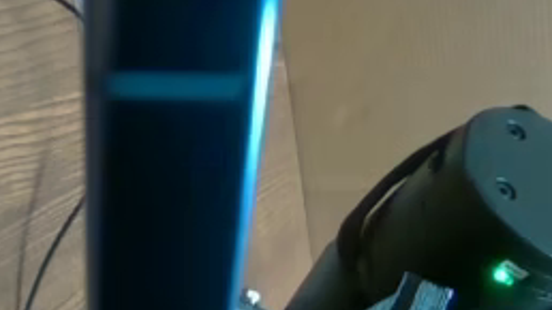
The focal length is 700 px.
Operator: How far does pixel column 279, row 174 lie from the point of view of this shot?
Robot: 98cm.
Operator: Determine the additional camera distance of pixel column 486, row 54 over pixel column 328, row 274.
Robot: It's 66cm deeper.
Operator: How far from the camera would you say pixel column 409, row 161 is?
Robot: 23cm, roughly.
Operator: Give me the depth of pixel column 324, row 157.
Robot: About 104cm.
